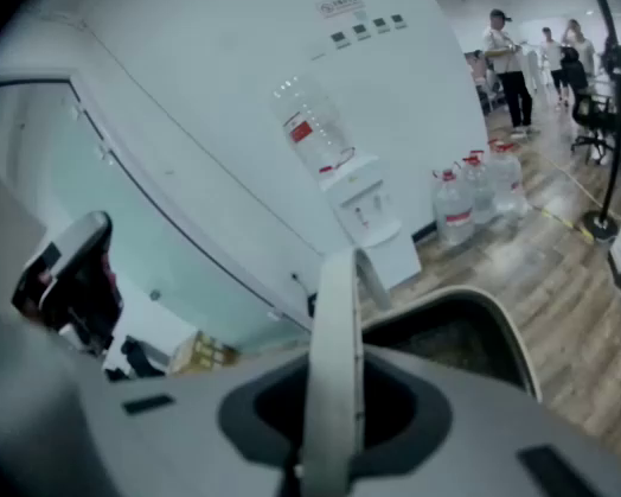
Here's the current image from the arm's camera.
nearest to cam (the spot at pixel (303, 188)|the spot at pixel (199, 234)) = The spot at pixel (199, 234)
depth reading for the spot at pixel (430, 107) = 77.1 centimetres
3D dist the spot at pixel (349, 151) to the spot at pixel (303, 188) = 32.5 centimetres
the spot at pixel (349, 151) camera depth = 83.3 centimetres
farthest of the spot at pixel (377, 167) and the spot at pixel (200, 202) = The spot at pixel (200, 202)
